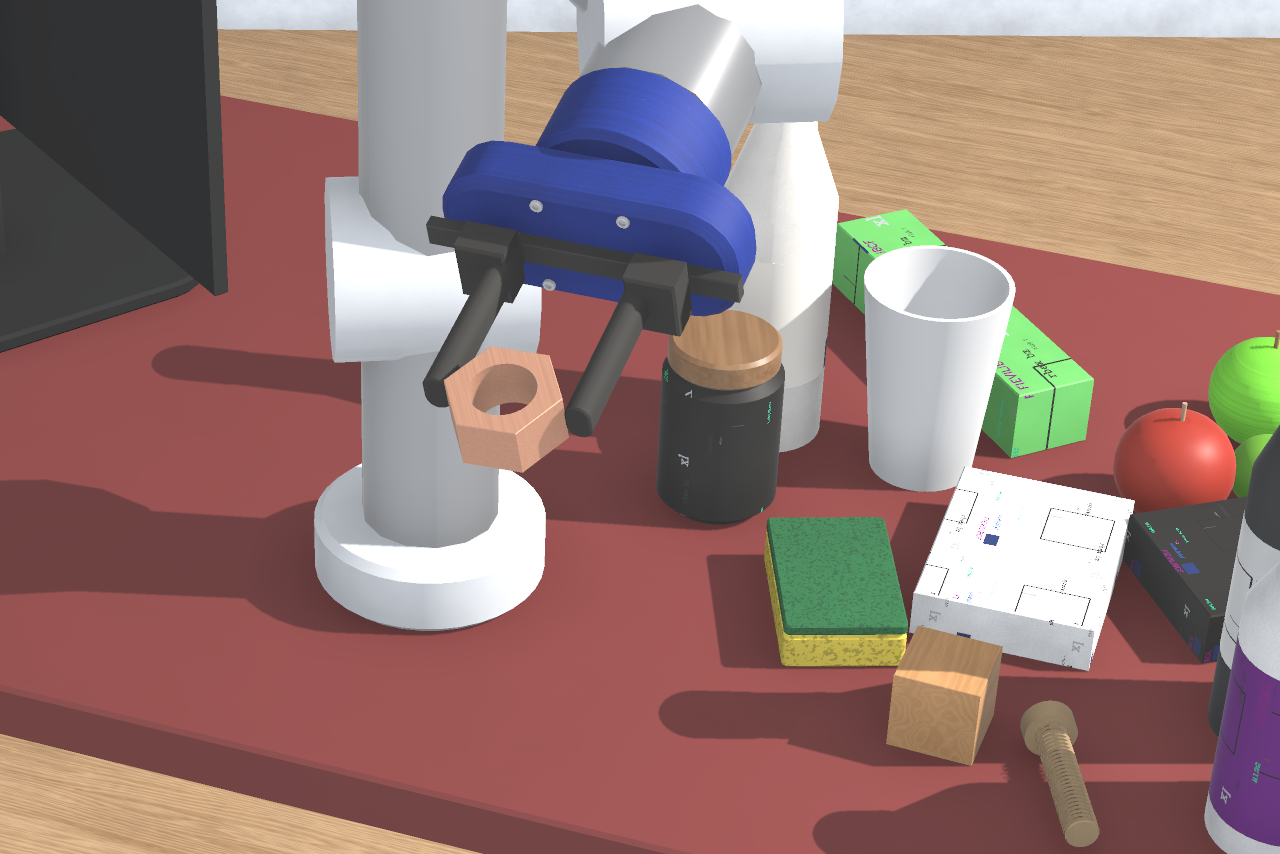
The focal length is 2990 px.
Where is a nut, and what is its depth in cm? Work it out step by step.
Position in the image: (512, 431)
Opposite edges: (491, 346), (522, 472)
Apparent size = sqrt((522 - 491)**2 + (472 - 346)**2) = 130 px
True size ~ 4.8 cm
Depth = focal length * true size / apparent size = 2990 * 4.8 / 130 = 110.4 cm
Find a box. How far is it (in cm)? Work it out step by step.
Position in the image: (1024, 566)
Opposite edges: (932, 547), (1113, 586)
Apparent size = sqrt((1113 - 932)**2 + (586 - 547)**2) = 185 px
True size ~ 9.0 cm
Depth = focal length * true size / apparent size = 2990 * 9.0 / 185 = 145.5 cm
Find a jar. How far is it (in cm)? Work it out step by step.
Position in the image: (721, 418)
Opposite edges: (660, 413), (781, 420)
Apparent size = sqrt((781 - 660)**2 + (420 - 413)**2) = 121 px
True size ~ 6.1 cm
Depth = focal length * true size / apparent size = 2990 * 6.1 / 121 = 150.7 cm
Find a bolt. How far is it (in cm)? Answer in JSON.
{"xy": [1061, 768], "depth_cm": 133.8}
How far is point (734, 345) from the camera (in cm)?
148.3
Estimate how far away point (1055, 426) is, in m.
1.585
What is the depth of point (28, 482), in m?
1.528
